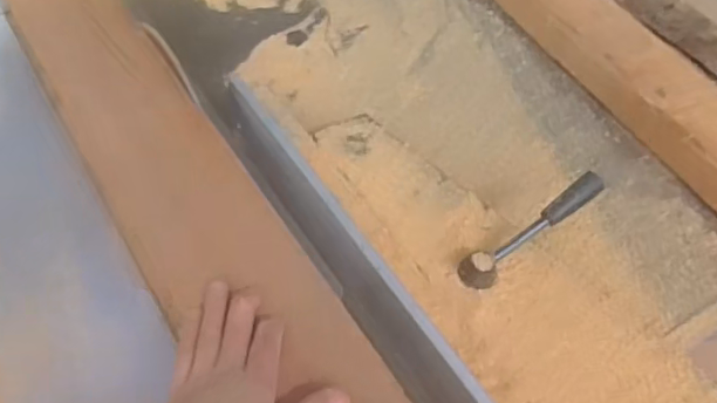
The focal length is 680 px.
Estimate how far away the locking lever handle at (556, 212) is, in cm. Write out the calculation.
Edge pixels: (464, 284), (594, 172)
True span ~ 15.8 cm
Span in pixels = sqrt((594 - 464)**2 + (284 - 172)**2) = 172 px
Depth = focal length * true span / span in pixels = 680 * 15.8 / 172 = 62.5 cm
